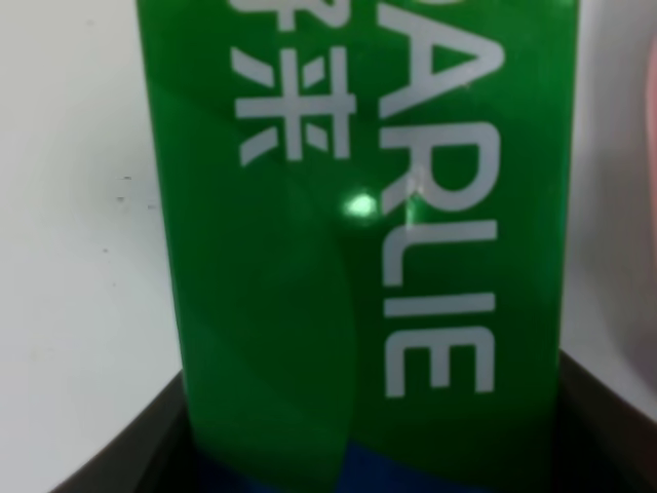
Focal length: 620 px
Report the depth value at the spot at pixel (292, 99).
7.8 centimeters
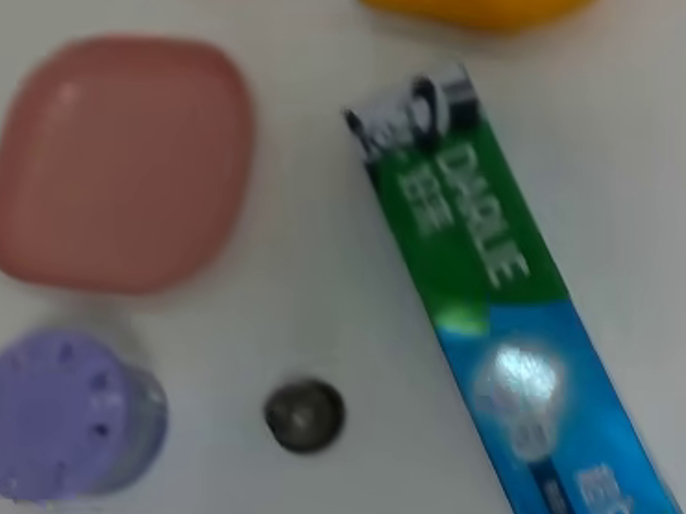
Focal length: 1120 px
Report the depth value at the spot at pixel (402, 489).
47.5 centimeters
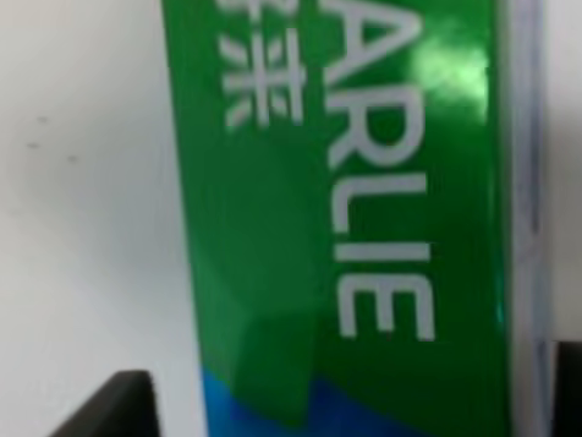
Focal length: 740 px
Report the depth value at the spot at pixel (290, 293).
10.8 centimeters
